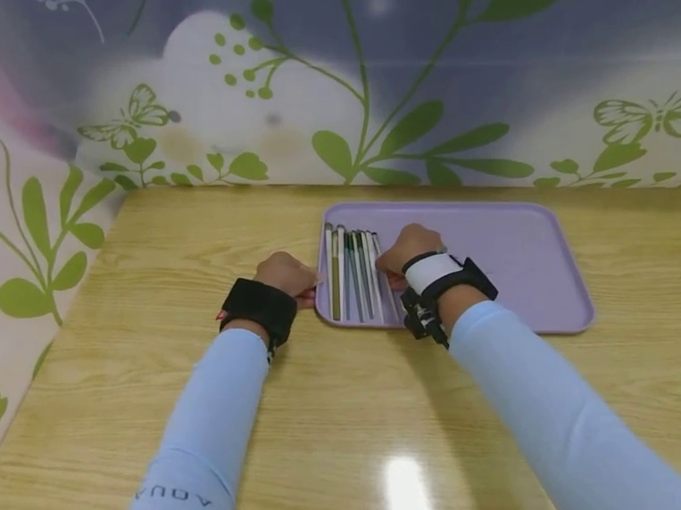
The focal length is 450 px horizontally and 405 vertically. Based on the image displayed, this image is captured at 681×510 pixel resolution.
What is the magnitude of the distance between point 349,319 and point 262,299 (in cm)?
14.2

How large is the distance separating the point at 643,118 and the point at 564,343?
0.28m

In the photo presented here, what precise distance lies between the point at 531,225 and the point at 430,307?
265mm

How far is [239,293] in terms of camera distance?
0.40 metres

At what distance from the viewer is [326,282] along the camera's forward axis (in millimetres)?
550

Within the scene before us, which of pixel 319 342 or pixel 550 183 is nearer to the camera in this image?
pixel 319 342

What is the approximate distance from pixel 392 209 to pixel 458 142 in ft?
0.44

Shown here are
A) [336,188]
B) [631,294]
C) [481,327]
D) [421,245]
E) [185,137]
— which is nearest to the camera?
[481,327]

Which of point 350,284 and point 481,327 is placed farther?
point 350,284

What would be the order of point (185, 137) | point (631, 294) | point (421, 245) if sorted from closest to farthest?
point (421, 245)
point (631, 294)
point (185, 137)

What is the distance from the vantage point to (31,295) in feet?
1.49

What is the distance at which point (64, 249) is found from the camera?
1.686ft

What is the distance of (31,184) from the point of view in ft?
1.51

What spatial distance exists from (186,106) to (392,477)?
51.5 centimetres

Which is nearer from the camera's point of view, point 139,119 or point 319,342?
point 319,342

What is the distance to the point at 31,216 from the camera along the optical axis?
464 millimetres

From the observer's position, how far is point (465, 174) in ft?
1.99

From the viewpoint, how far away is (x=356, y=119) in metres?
0.54

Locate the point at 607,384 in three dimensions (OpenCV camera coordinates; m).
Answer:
(0.259, 0.141, 0.461)

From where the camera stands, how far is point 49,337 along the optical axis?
49.5 centimetres

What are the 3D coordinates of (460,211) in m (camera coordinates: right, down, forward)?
(0.162, -0.066, 0.630)

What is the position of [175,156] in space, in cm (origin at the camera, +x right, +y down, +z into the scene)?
(-23.7, -15.7, 62.9)

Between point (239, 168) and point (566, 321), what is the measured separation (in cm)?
45.9
